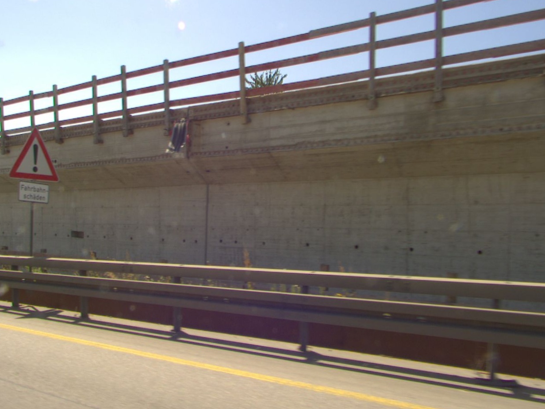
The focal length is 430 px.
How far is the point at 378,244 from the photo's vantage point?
377 inches

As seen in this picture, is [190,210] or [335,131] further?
[190,210]

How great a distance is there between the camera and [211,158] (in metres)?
10.2

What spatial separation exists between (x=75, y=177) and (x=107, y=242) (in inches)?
83.5

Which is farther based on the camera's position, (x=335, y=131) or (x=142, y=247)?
(x=142, y=247)

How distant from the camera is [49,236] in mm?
14065

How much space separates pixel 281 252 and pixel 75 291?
5109 millimetres

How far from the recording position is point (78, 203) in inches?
529

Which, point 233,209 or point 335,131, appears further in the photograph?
point 233,209

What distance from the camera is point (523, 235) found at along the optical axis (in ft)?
28.1

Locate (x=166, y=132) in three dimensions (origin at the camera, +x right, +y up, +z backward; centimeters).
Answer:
(-264, 172, -1059)

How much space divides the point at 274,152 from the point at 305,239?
213cm

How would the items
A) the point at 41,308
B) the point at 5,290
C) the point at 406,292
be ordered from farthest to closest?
the point at 5,290, the point at 41,308, the point at 406,292

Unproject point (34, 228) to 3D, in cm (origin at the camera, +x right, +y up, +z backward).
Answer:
(-840, -79, -1441)

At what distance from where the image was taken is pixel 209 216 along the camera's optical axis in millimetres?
11247

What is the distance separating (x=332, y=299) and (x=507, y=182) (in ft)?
12.6

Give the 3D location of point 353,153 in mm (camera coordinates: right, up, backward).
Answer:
(1570, 963, -8945)

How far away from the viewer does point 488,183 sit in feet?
28.9

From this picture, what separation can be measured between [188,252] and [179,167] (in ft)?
7.54

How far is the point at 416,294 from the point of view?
481 centimetres

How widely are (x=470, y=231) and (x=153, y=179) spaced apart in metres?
7.65

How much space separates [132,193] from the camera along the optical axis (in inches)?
489

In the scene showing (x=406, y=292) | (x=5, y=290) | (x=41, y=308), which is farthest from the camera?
(x=5, y=290)
